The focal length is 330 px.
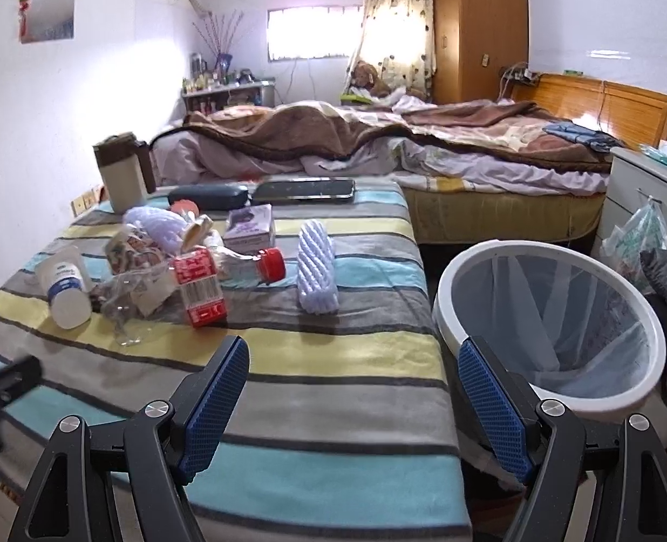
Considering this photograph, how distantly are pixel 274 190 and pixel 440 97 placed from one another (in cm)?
251.5

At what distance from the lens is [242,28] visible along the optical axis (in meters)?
2.369

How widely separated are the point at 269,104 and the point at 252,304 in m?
2.795

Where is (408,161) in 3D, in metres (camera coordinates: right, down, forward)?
(0.221, -0.325, 0.937)

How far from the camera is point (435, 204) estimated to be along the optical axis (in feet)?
2.893

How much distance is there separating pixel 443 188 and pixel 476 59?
169.3 centimetres

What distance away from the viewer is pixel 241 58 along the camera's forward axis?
8.286 ft

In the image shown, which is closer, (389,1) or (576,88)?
(576,88)

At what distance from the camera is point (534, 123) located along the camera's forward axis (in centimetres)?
112.6

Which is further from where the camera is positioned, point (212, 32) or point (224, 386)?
point (212, 32)

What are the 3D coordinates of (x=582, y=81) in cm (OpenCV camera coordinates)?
(127.8, -96.9, 114.1)

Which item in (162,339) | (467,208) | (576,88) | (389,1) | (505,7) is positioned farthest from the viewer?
(389,1)

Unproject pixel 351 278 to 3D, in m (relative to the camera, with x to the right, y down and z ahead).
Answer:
(0.016, 0.007, 0.311)

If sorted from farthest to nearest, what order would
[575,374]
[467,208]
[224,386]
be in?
[467,208] → [575,374] → [224,386]

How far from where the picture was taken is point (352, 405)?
0.196m

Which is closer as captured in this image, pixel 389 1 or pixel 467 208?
pixel 467 208

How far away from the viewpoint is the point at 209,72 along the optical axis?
8.290ft

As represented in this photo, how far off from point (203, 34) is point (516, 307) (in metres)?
3.297

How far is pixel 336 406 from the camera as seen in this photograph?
0.196 meters

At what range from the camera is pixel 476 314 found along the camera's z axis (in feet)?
1.131

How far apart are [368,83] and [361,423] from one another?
2.891 metres

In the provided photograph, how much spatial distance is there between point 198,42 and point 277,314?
3215 mm

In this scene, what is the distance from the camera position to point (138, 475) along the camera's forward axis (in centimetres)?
5.3
